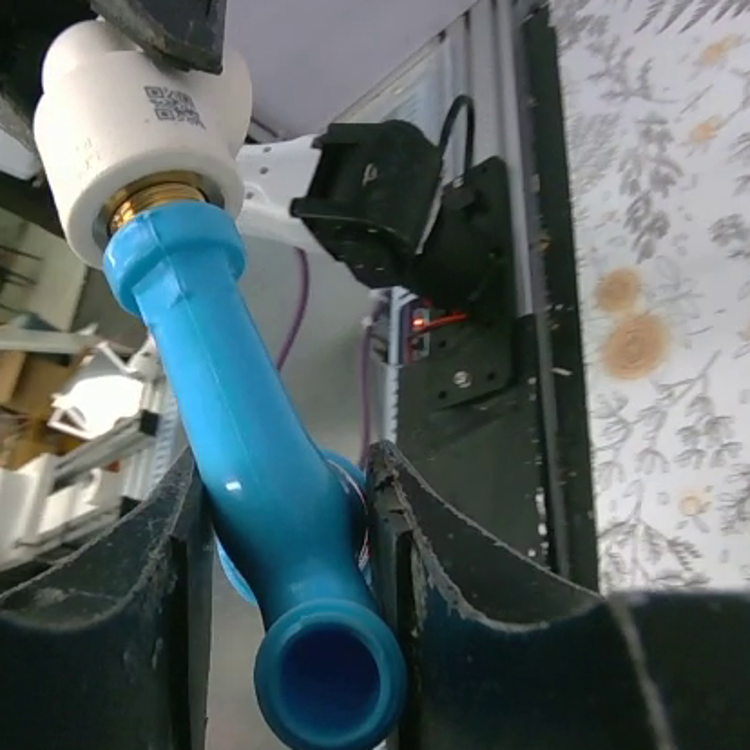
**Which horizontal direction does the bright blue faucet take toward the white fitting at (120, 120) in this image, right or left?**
left

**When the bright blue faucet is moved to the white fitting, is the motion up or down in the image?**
up

